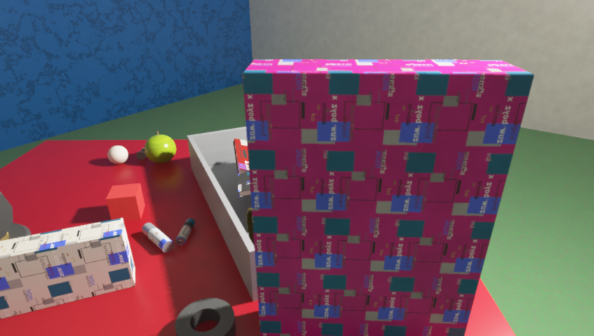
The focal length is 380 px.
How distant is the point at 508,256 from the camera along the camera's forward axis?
158.5 centimetres

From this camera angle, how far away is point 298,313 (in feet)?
1.23

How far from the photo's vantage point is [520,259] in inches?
61.75

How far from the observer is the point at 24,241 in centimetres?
43.3

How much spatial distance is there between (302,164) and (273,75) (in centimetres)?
7.4

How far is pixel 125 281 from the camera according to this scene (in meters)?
0.47

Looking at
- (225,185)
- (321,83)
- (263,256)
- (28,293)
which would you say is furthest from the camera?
(225,185)

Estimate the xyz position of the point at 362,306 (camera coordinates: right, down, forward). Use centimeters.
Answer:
(6.4, 13.4, 36.6)

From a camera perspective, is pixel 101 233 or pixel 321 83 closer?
pixel 321 83

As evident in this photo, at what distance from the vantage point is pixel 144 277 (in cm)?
49.6

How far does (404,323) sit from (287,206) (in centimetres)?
17.4

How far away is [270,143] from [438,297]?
0.714ft

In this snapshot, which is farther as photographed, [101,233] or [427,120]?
[101,233]

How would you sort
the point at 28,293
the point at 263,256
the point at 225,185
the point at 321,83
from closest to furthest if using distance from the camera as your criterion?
the point at 321,83, the point at 263,256, the point at 28,293, the point at 225,185

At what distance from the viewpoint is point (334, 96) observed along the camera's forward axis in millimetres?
277

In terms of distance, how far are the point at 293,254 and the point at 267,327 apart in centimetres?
9.9

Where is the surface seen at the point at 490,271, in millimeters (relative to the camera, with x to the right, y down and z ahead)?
(771, 412, 1505)

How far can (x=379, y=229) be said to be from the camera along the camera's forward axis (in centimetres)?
32.6

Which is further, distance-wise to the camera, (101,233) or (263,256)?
(101,233)

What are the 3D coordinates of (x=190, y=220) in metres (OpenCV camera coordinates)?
(-0.166, 0.082, 0.592)

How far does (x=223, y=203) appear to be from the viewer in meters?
0.52

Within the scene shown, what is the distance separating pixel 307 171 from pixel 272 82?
0.08m

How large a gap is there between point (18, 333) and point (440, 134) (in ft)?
1.59
